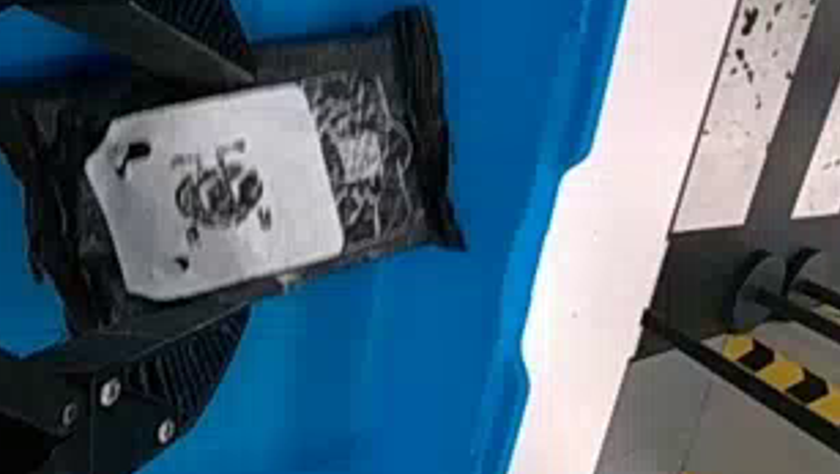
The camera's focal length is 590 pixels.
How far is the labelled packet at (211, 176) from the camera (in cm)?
18.2
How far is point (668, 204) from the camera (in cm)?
36.8
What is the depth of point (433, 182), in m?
0.219
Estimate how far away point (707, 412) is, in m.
2.309
